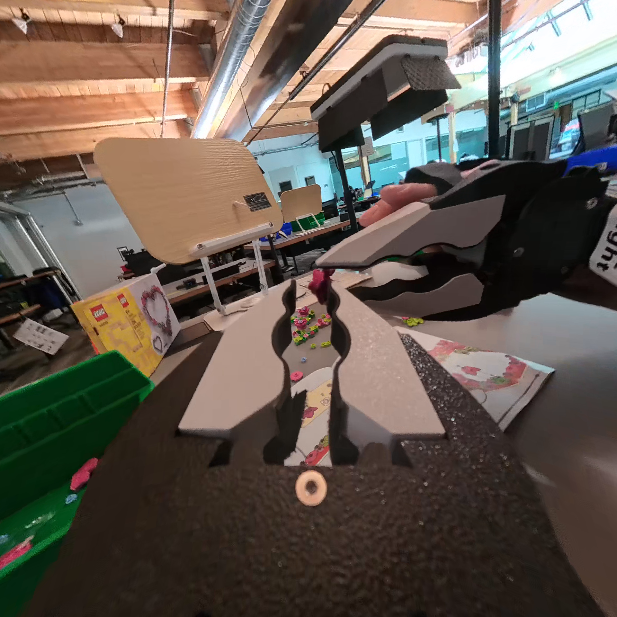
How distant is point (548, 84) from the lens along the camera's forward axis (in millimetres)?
4785

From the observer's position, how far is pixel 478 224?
0.139m

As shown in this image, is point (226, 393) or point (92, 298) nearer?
point (226, 393)

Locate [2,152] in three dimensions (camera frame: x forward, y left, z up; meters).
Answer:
(4.490, 5.309, 2.706)

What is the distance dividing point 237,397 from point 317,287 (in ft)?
0.284

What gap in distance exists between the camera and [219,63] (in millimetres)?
3020

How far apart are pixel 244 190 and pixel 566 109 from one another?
22.459ft

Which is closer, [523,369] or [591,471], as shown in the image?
[591,471]

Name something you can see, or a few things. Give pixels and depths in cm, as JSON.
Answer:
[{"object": "yellow set box", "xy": [130, 320], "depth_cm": 40.8}, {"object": "flower", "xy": [320, 286], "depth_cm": 14.6}, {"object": "green bin", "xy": [67, 417], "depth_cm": 24.6}, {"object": "wooden book stand", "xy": [187, 200], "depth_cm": 50.5}]

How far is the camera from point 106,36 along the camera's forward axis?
10.360ft

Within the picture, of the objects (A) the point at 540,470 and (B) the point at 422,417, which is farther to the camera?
(A) the point at 540,470

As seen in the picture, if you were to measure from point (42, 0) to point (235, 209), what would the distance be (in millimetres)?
3488

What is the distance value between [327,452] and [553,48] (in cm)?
753.8

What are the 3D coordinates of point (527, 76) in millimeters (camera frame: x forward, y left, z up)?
(4841, -4096, 4348)

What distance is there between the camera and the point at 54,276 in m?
4.735

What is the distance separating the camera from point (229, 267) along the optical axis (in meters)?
1.785

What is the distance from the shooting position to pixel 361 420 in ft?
0.221

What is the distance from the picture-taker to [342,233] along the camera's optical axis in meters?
2.241
